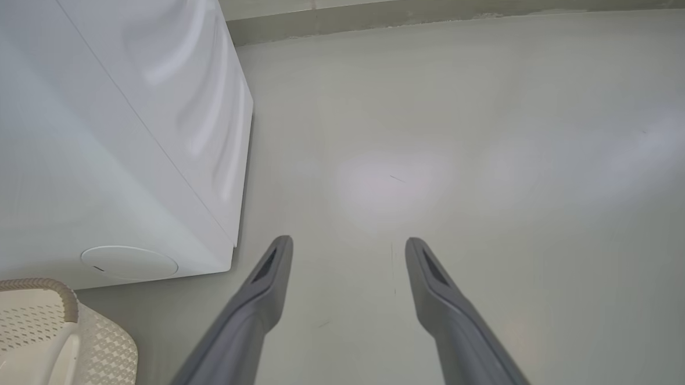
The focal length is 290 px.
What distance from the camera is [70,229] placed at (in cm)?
26.8

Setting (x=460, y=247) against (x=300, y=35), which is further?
(x=300, y=35)

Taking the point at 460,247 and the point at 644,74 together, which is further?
the point at 644,74

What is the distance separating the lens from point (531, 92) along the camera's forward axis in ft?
1.948

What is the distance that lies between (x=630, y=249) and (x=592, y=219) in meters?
0.059

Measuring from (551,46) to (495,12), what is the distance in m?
0.206

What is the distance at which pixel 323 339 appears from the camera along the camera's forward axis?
0.343m

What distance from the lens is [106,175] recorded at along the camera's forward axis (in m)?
0.219

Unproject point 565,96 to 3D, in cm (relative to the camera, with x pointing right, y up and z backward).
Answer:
(46.4, 20.1, -58.0)

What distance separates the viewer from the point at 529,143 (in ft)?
1.669

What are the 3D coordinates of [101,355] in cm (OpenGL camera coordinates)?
(-24.7, -16.7, -27.4)

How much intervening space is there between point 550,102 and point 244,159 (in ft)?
2.017

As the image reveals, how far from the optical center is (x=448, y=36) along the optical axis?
0.761m

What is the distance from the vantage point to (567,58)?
660mm

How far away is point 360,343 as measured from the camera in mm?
337

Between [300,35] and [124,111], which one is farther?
[300,35]

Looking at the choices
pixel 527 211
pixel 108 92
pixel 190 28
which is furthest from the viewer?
pixel 527 211

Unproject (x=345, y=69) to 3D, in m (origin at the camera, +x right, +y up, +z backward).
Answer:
(0.009, 0.302, -0.704)

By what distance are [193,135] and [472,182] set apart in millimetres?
416

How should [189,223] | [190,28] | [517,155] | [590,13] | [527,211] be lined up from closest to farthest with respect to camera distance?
1. [189,223]
2. [190,28]
3. [527,211]
4. [517,155]
5. [590,13]

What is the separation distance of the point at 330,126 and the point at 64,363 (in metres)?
0.504

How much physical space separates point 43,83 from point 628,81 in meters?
0.932

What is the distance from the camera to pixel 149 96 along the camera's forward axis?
258 millimetres
